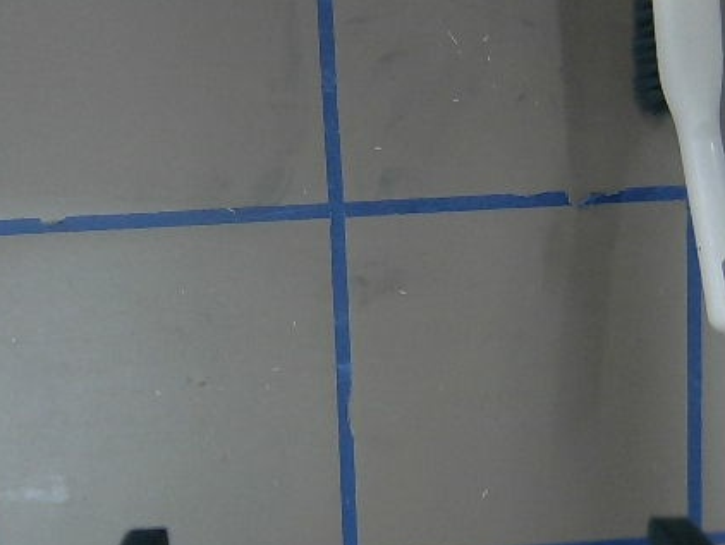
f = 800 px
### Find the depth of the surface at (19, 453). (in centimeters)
51.9 centimeters.

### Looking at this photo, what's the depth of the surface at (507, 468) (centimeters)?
54.3 centimeters.

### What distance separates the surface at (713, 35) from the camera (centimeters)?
47.1 centimeters.

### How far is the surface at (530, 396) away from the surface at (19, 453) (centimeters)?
33.9 centimeters.

